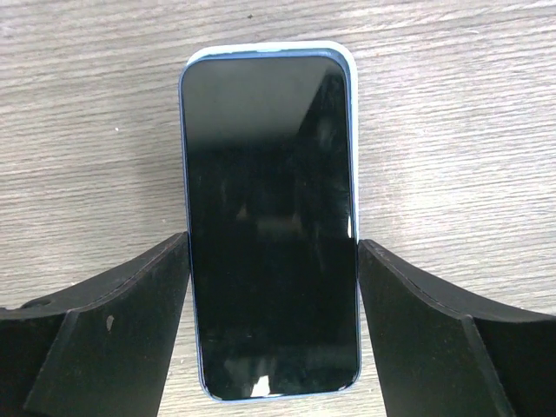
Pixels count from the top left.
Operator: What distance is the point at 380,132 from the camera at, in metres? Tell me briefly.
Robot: Seen from the camera, the point at 380,132 lies at a depth of 0.161 m.
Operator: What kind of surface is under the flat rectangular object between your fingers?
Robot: A wood-grain surface
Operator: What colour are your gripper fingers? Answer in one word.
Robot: Black
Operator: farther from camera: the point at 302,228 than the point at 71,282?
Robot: no
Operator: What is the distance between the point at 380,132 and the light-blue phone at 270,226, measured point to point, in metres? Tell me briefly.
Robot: Going straight from the point at 380,132 to the light-blue phone at 270,226 covers 0.070 m.
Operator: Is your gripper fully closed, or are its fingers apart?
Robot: The gripper is partly open, with its fingers apart on either side of the phone-like object.
